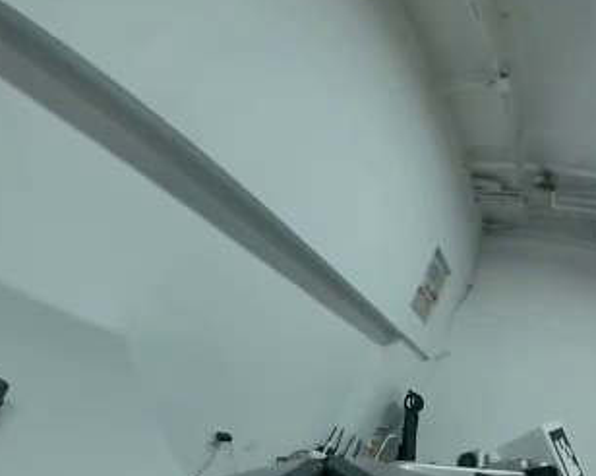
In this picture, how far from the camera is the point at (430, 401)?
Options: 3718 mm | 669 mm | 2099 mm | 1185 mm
2099 mm
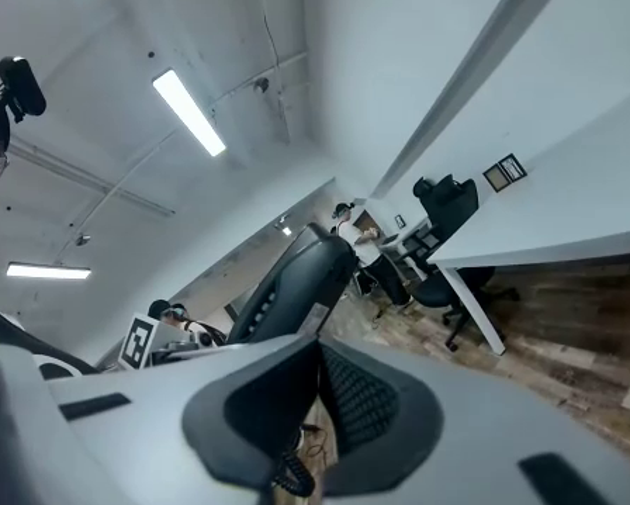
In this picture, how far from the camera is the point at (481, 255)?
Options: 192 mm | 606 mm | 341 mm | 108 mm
606 mm
